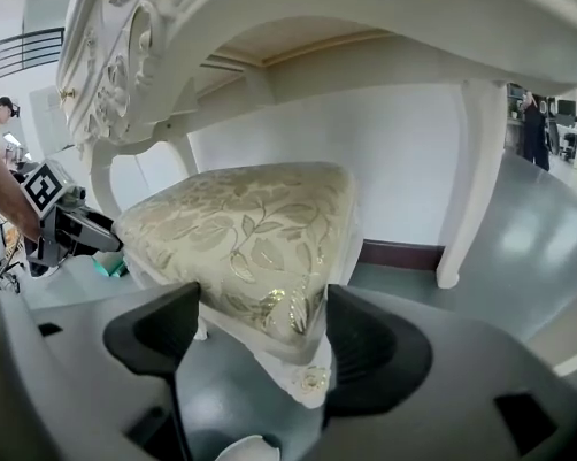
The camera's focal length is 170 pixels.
depth diff the point at [389, 205] - the point at [238, 239] (millimetres): 395
the point at [272, 273] depth (millimetres): 88
distance camera to the point at [220, 152] (millimetres): 587
the point at [238, 239] to the point at [340, 123] dist (millimetres): 446
the point at [340, 123] depth value (millimetres): 399
point-to-point distance the point at [341, 292]–the point at [389, 205] (millimetres): 513
